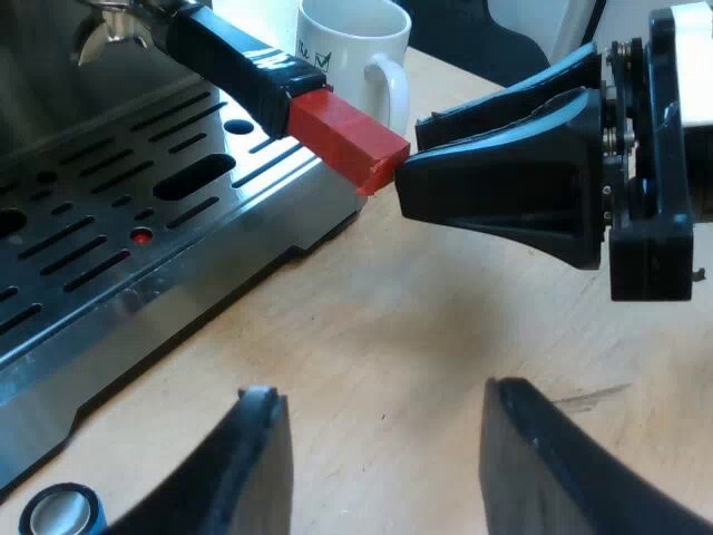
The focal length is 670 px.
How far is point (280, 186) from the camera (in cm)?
38.1
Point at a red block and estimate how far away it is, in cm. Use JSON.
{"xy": [348, 137], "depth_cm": 25.0}
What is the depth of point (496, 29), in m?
1.090
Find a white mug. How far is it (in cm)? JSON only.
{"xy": [345, 50], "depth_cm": 45.8}
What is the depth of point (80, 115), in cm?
38.9
